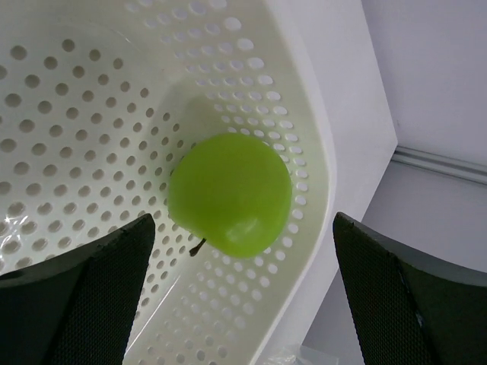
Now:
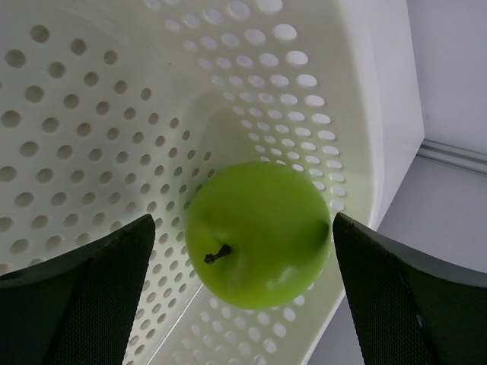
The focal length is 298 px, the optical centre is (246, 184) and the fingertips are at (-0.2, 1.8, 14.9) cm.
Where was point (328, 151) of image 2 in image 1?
[289, 138]
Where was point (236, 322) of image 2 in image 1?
[219, 291]
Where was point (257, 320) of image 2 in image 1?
[237, 288]
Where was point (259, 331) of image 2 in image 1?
[239, 297]
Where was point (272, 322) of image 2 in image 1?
[250, 289]
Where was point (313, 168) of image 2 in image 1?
[280, 154]
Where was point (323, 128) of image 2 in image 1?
[282, 118]
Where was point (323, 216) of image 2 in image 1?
[290, 195]
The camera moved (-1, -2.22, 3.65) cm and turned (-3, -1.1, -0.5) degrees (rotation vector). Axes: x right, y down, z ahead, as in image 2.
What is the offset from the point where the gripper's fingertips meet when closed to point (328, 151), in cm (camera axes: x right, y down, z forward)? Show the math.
Match in image 1: (289, 138)
Lens distortion: small
Without the rotation = (289, 138) rotated by (3, 1.1, 0.5) degrees = (296, 122)
Disparity in x = 296 - 328 = -32 px
Pixels from centre = 296 - 246 = 50 px
Depth = (focal length * move right - pixels from centre * move ahead) / disparity = (298 * (-1) - 50 * 3.65) / (-32) = (-298 - 182.5) / (-32) = -480.5 / (-32) = 15.0 cm
Right of the camera = (x - centre x) * depth / focal length = (328 - 246) * 15.0 / 298 = 4.1 cm
Down from the camera = (y - centre y) * depth / focal length = (151 - 184) * 15.0 / 298 = -1.7 cm
From the fingertips = (right, down, depth) - fingertips = (4.1, -1.7, 15.0) - (-0.2, 1.8, 14.9) = (4.3, -3.5, 0.1) cm
Would closing now pinch that exact spot? no
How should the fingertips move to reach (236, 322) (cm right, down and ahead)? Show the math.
Match in image 1: (219, 291)
Lens distortion: small
Without the rotation = (219, 291) rotated by (3, 1.1, 0.5) degrees = (224, 273)
Disparity in y = 273 - 322 = -49 px
Pixels from centre = 273 - 184 = 89 px
Depth = (focal length * move down - pixels from centre * move ahead) / disparity = (298 * (-2.22) - 89 * 3.65) / (-49) = (-661.56 - 324.85) / (-49) = -986.41 / (-49) = 20.1 cm
Right of the camera = (x - centre x) * depth / focal length = (236 - 246) * 20.1 / 298 = -0.7 cm
Down from the camera = (y - centre y) * depth / focal length = (322 - 184) * 20.1 / 298 = 9.3 cm
From the fingertips = (right, down, depth) - fingertips = (-0.7, 9.3, 20.1) - (-0.2, 1.8, 14.9) = (-0.5, 7.5, 5.2) cm
Would closing now pinch that exact spot? no
